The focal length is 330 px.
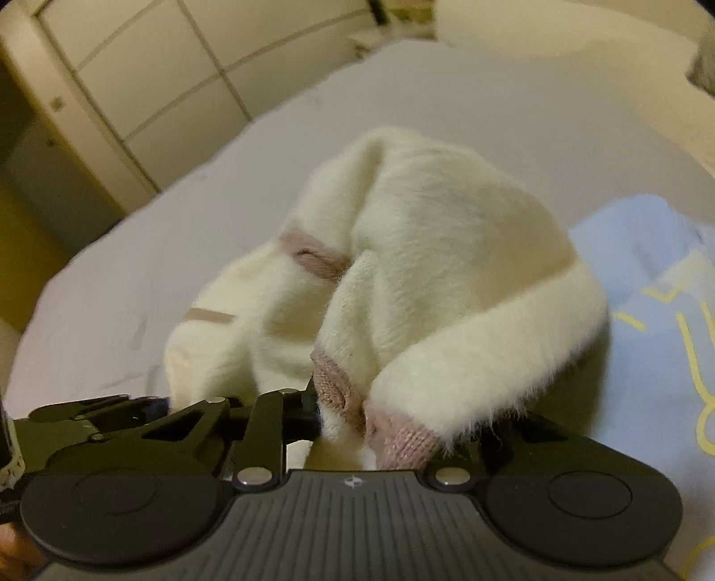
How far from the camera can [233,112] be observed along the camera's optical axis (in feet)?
5.598

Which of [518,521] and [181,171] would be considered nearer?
[518,521]

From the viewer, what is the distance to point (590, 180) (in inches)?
10.66

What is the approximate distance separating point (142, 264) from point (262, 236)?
0.445 meters

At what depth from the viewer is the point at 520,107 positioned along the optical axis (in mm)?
358

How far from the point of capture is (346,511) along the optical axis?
0.048 meters

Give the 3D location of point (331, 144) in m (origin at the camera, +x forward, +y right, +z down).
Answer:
(0.493, -0.036, -0.251)

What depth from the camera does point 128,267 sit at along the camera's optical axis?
0.698 meters

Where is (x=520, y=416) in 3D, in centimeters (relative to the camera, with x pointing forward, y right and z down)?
(7.8, 4.6, 3.2)

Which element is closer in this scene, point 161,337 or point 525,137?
point 525,137

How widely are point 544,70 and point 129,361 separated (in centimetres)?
89.1

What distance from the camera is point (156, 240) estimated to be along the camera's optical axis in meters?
0.703

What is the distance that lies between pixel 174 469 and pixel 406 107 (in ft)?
1.822

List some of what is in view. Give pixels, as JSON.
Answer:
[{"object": "light blue garment", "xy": [662, 313]}, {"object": "sweater", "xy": [447, 250]}]

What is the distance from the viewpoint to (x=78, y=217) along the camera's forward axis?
2.203m

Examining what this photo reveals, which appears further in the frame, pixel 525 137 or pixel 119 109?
pixel 119 109

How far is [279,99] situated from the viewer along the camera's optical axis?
1.715 m

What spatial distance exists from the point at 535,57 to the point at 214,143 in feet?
6.445
